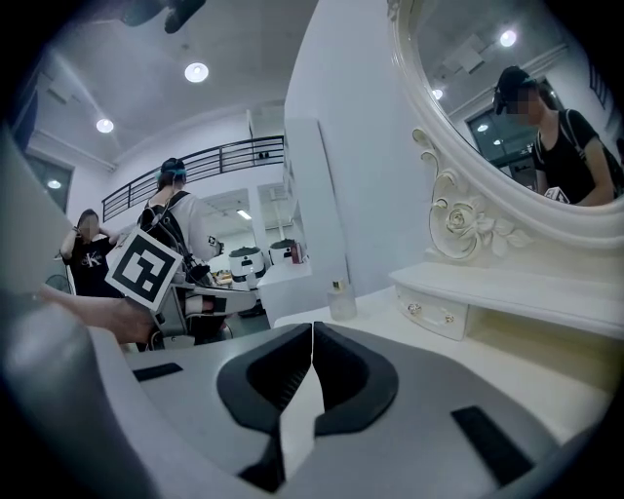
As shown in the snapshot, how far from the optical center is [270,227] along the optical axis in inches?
160.73

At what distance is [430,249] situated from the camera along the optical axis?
30.9 cm

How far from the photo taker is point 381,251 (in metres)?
0.59

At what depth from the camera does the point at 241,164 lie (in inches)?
113.23

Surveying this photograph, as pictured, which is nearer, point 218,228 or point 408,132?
point 408,132

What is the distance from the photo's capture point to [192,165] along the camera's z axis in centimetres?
267.0

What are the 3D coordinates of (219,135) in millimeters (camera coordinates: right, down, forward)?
(-2351, -2876, 2812)

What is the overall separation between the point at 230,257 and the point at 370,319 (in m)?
2.27

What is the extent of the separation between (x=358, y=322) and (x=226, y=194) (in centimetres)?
344.1

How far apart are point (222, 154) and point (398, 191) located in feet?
12.91

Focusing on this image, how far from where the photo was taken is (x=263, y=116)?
3123 mm

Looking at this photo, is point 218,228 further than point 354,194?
Yes

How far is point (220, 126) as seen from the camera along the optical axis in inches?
110.39

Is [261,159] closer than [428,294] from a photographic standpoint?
No

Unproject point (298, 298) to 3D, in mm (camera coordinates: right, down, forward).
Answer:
(-91, 320, 924)

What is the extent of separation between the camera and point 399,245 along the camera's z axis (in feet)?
1.57

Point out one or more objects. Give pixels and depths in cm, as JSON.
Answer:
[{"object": "bottle", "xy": [342, 299], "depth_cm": 33.1}]

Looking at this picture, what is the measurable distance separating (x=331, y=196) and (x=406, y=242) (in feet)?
2.05
